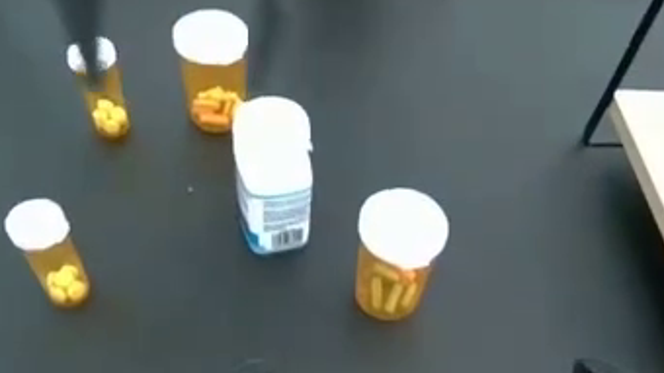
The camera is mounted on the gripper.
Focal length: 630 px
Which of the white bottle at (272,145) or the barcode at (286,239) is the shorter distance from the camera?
the white bottle
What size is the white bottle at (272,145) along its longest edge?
9.1 cm
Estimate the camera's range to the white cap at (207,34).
39.5 cm
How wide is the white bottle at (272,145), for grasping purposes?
4.0 cm
